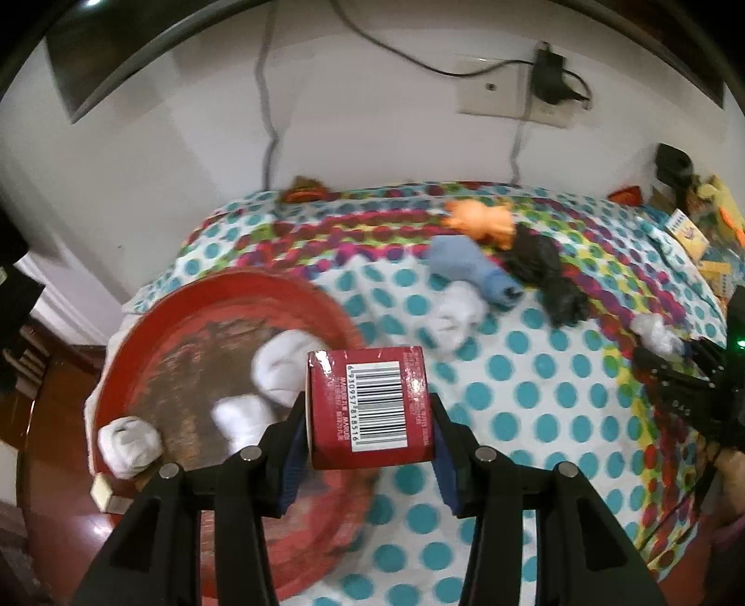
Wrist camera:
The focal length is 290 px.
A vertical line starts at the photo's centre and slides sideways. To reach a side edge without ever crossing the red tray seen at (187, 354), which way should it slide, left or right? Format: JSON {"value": "right"}
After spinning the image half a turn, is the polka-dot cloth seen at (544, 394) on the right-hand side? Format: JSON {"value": "no"}
